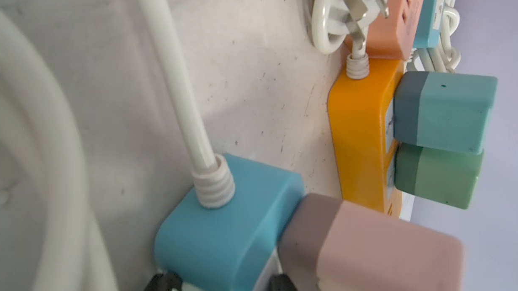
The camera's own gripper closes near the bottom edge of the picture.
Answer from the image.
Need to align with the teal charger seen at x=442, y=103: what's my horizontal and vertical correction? Right by 12.5 cm / up by 2.8 cm
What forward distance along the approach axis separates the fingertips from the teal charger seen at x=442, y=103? 8.9 cm
